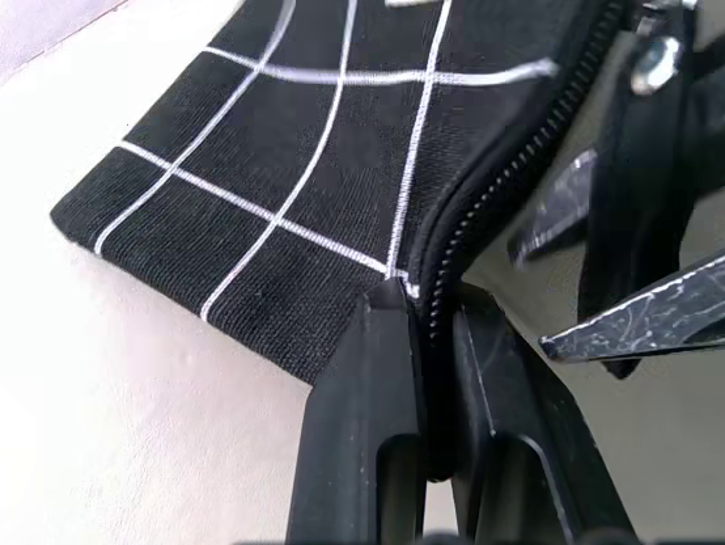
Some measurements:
Q1. Give me the range from the camera to pixel (513, 393).
(1) 0.06 metres (2) 0.03 metres
A1. (1) 0.06 metres

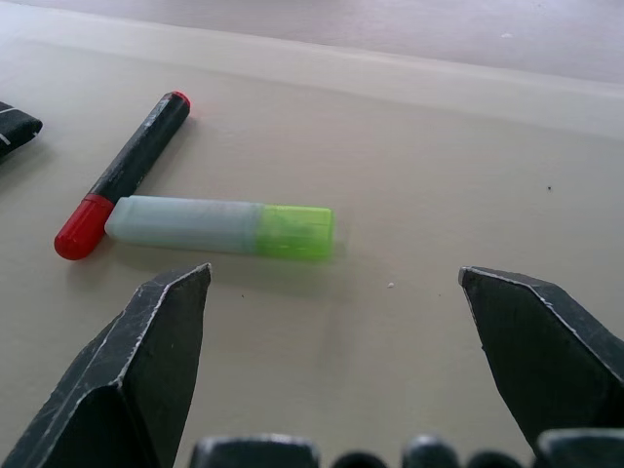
Q2. Give me the range from the camera to pixel (328, 415).
(1) 0.08 metres (2) 0.12 metres
A2. (2) 0.12 metres

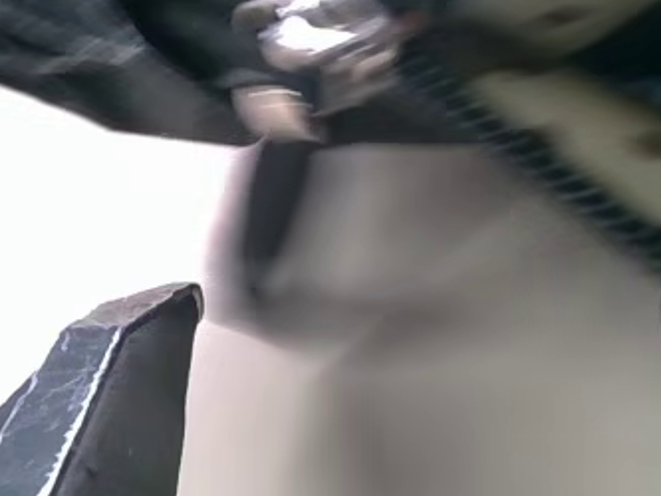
Q3. Give me the range from the camera to pixel (137, 344).
(1) 0.05 metres (2) 0.08 metres
A3. (2) 0.08 metres

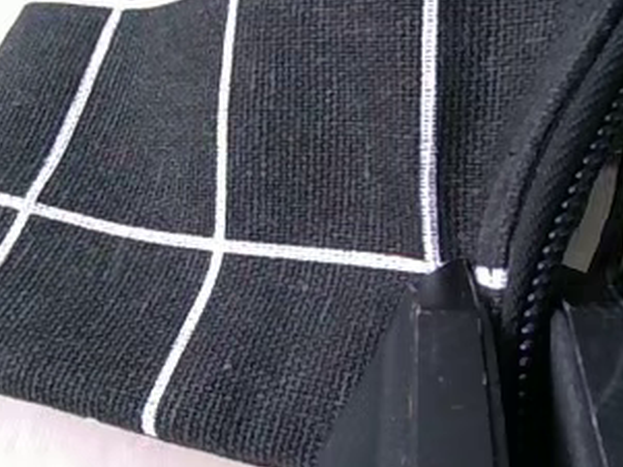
Q4. Give me the range from the camera to pixel (164, 375).
(1) 0.26 metres (2) 0.12 metres
A4. (2) 0.12 metres

